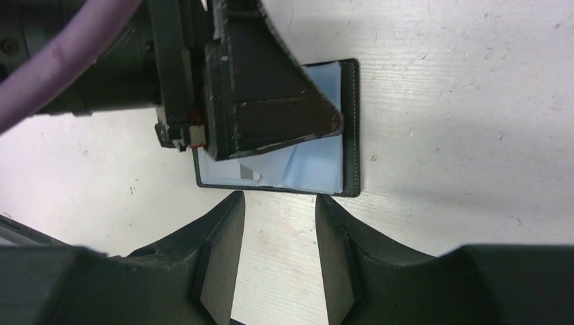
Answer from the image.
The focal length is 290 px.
- pixel <403, 30> distance to camera: 7.9in
- more remote of pixel <252, 189> and pixel <39, 120>: pixel <39, 120>
- distant one of pixel <299, 201>, pixel <547, 131>: pixel <299, 201>
- pixel <48, 110> range from camera: 5.1in
